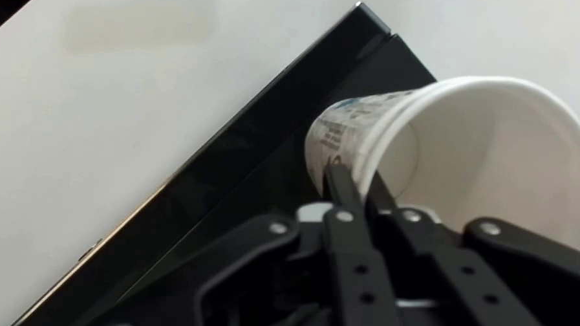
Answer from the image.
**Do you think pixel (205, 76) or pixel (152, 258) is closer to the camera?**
pixel (152, 258)

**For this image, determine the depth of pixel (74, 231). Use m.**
0.545

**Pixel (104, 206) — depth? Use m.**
0.550

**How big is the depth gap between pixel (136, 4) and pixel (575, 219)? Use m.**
0.362

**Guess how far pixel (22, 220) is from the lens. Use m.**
0.534

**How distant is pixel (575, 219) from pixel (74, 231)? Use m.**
0.511

